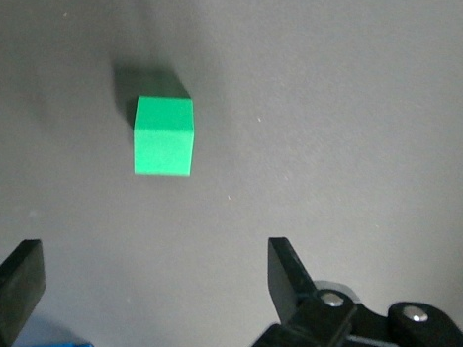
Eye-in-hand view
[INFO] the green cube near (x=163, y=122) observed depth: 0.23 m
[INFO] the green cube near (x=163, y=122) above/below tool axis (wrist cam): 0.05 m up
